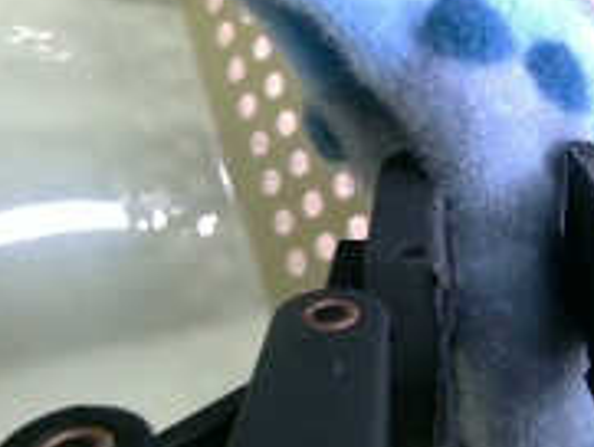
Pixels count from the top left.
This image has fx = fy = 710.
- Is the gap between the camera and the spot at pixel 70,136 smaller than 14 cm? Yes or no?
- no
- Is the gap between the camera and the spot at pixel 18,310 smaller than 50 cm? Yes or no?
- yes
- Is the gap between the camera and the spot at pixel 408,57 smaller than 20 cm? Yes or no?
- yes
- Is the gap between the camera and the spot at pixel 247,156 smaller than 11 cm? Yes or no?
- no
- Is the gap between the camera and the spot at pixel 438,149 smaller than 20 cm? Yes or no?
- yes
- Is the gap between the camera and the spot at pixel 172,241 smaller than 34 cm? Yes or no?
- yes
